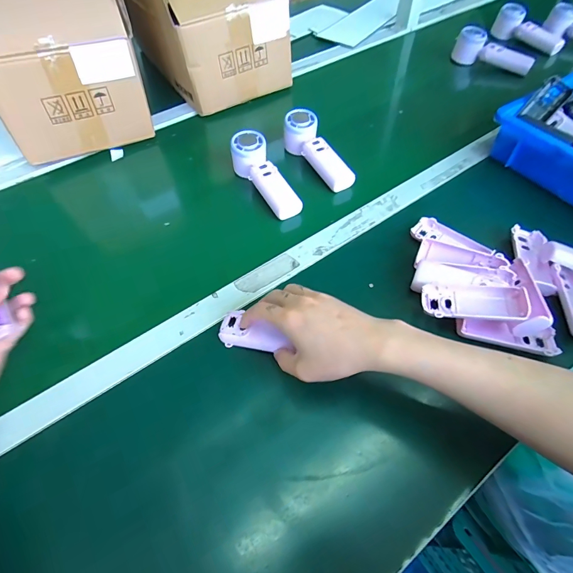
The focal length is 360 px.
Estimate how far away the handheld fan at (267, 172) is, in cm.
55.7
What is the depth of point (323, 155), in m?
0.566
